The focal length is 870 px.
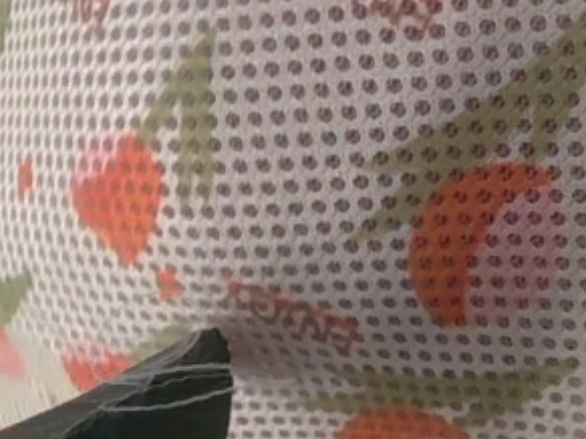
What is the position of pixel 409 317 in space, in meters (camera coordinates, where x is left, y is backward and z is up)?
(-0.019, -0.138, -0.015)

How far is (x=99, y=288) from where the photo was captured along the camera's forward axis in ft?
0.535

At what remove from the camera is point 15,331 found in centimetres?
18.6

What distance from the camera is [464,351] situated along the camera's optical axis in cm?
13.7

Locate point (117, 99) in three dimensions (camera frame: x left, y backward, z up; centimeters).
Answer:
(2.7, -15.3, 2.0)

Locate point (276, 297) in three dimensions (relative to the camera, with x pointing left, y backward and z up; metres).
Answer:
(0.002, -0.144, -0.013)

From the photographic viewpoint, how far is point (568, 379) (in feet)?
0.433

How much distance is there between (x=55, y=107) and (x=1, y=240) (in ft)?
0.107

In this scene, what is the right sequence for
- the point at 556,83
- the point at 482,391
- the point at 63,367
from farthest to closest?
the point at 63,367, the point at 482,391, the point at 556,83

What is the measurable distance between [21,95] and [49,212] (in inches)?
0.88

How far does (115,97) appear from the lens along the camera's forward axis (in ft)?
0.501

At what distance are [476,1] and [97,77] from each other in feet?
0.223

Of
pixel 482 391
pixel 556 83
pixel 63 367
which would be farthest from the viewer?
pixel 63 367

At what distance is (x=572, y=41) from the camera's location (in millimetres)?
115

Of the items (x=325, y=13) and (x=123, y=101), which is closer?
(x=325, y=13)

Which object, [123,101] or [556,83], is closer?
[556,83]

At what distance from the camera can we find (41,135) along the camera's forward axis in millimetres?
169

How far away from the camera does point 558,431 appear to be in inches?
5.37

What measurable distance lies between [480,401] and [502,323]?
1.6 centimetres

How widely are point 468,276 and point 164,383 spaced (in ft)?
0.151

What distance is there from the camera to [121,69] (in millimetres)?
151

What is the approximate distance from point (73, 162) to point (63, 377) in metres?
0.044

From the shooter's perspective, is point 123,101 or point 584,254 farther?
point 123,101
